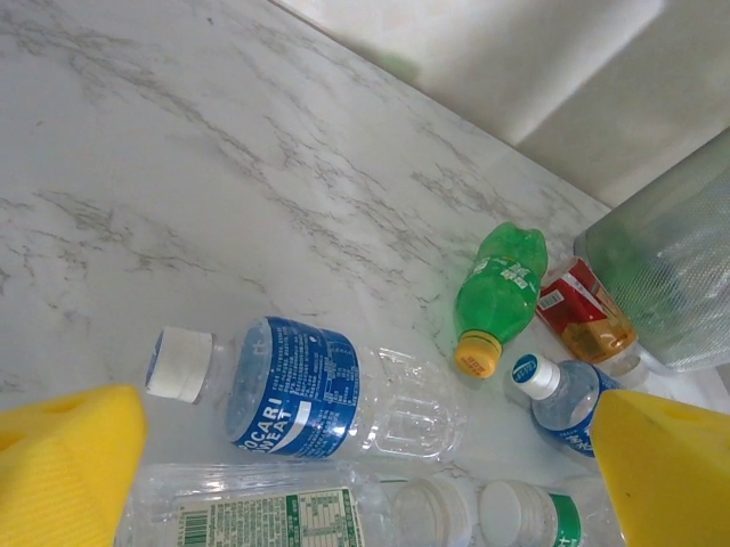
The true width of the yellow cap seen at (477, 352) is 0.029 m.
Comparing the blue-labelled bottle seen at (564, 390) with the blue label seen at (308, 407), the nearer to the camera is the blue label.
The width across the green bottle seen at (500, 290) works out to 0.056 m.
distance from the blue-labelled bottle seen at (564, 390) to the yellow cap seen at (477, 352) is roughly 0.082 m
